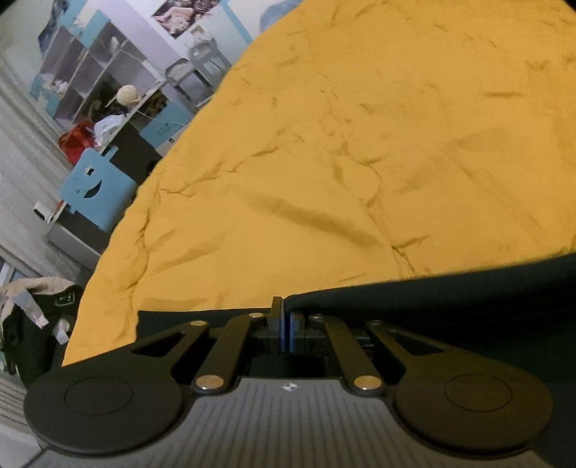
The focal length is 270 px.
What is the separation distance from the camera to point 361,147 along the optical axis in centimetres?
29.9

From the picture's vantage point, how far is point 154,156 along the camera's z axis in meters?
1.787

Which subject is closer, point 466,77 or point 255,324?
point 255,324

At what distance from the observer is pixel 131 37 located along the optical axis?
1.098m

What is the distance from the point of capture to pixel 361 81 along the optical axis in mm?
397

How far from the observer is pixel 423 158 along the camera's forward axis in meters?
0.241

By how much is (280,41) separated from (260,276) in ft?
2.734

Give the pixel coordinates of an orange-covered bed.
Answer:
(360, 143)

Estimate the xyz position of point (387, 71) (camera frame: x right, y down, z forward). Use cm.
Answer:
(17.4, -29.4, 38.0)

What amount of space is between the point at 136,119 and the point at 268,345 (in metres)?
1.930

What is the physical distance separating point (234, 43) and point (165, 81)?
51.9 cm

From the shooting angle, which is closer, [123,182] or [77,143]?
[123,182]

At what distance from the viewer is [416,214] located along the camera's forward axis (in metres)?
0.216

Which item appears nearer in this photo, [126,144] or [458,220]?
[458,220]

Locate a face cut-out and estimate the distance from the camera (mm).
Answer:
(94,187), 1242 mm

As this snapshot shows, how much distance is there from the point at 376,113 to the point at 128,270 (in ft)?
1.484

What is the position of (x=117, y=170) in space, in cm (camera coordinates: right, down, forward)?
(-101.6, -41.2, 133.1)

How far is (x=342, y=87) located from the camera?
41.5 cm

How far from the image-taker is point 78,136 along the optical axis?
155.6 cm
